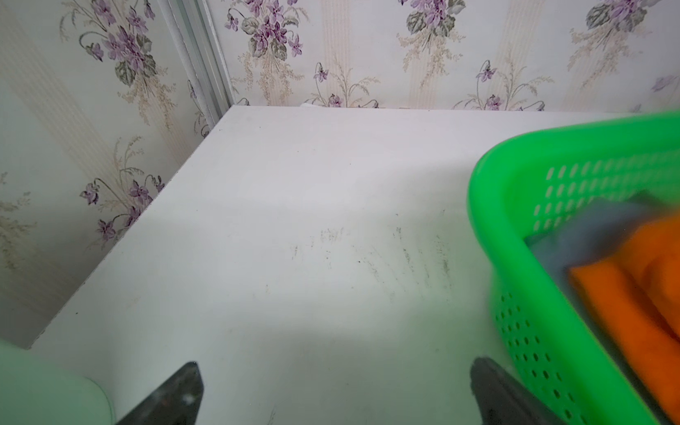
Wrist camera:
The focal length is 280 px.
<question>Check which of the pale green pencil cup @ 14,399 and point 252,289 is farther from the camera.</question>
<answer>point 252,289</answer>
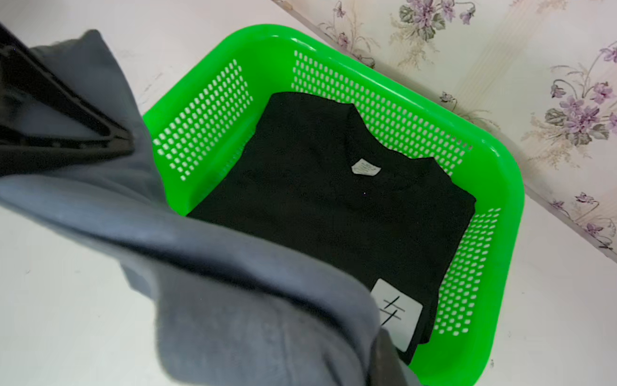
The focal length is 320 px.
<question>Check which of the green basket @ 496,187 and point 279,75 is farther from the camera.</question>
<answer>point 279,75</answer>
